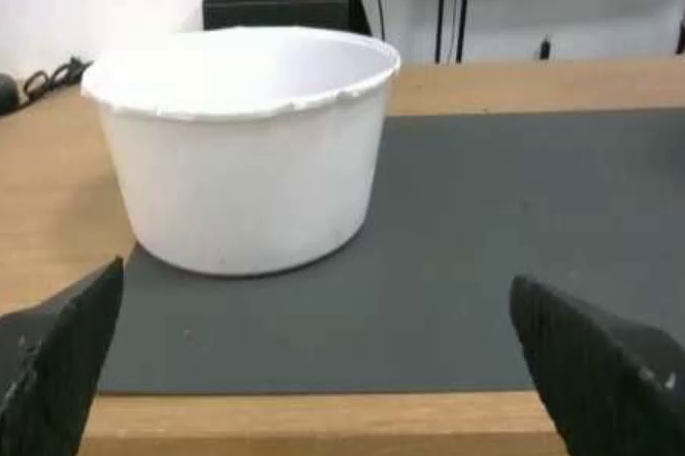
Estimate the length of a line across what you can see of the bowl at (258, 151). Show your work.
True size ≈ 18.4 cm
Opposite edges: (109, 151), (378, 151)
Size in pixels = 378 − 109 = 269 px
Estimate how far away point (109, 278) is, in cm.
12.2
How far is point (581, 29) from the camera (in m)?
2.90
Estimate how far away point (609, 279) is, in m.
0.34
